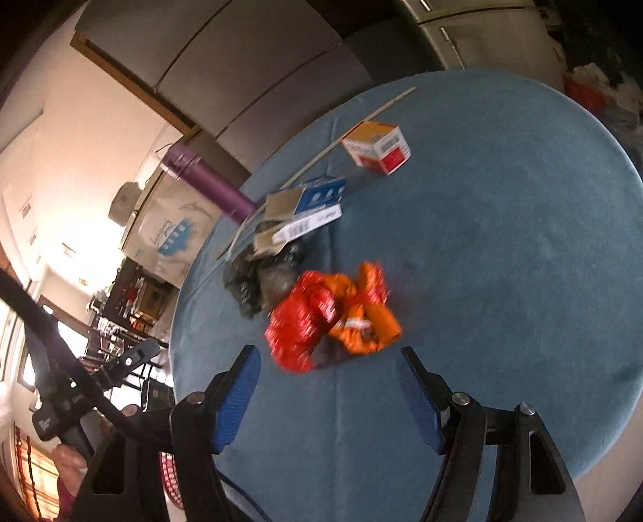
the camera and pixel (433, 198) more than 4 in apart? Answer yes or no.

Yes.

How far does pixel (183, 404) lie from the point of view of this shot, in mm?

About 67 mm.

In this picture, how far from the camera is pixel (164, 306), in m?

About 2.786 m.

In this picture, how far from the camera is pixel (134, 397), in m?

About 2.222 m.

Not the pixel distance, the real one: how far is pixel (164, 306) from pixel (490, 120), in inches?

About 139.8 in.

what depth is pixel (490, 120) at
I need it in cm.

About 22.3 cm.

